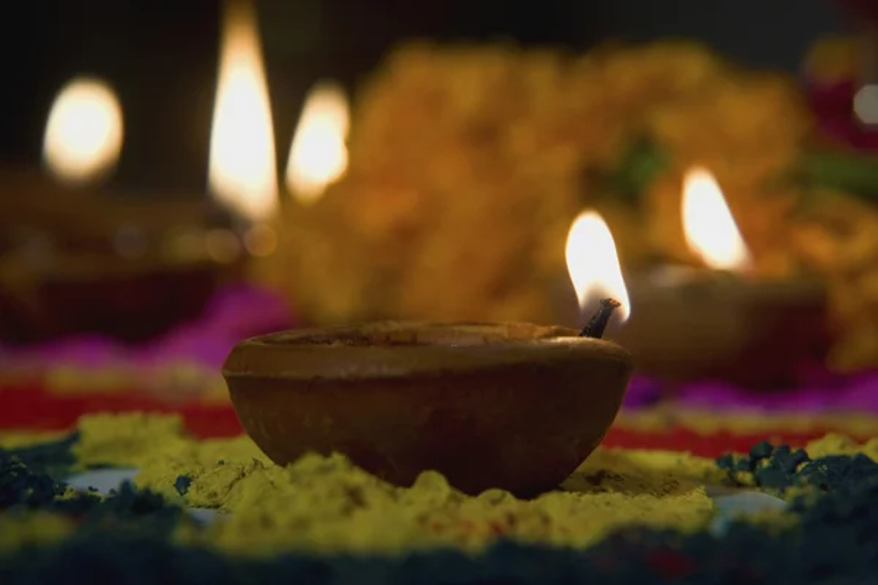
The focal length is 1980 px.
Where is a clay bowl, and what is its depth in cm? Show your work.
Location: (433, 398)
Opposite edges: (229, 386), (618, 407)
Size in the image = sqrt((618 - 229)^2 + (407 - 386)^2) = 390 px
Real size: about 6.3 cm
Depth = focal length * real size / size in the image = 1980 * 6.3 / 390 = 32.0 cm
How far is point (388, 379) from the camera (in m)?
0.31
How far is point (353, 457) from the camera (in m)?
0.32
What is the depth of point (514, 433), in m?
0.32
